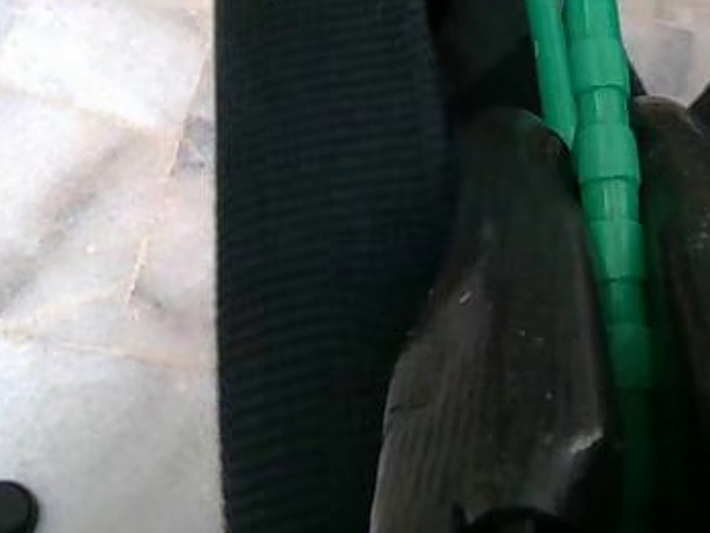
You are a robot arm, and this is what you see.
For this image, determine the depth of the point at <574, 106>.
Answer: 3 in, roughly.
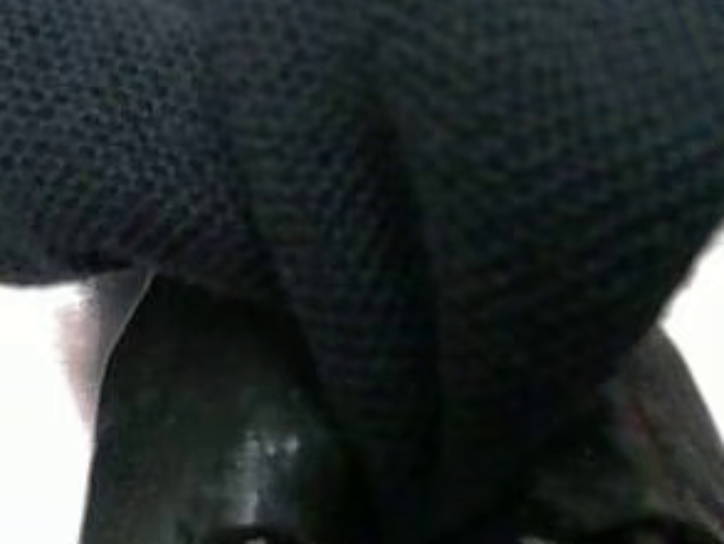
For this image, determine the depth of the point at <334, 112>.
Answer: 2 in, roughly.
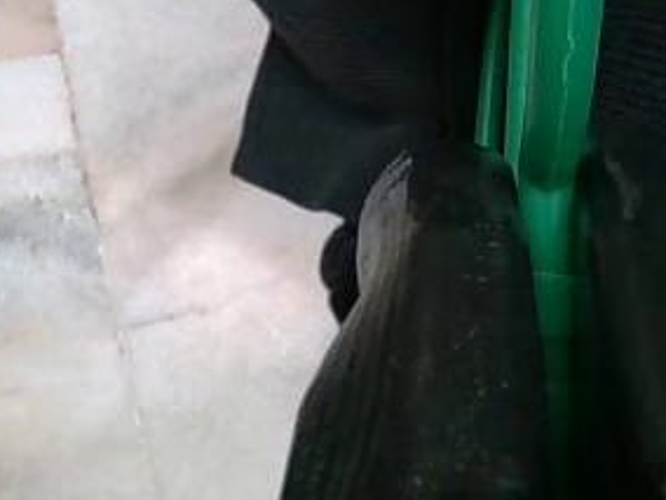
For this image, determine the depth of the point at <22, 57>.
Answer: 38 in, roughly.
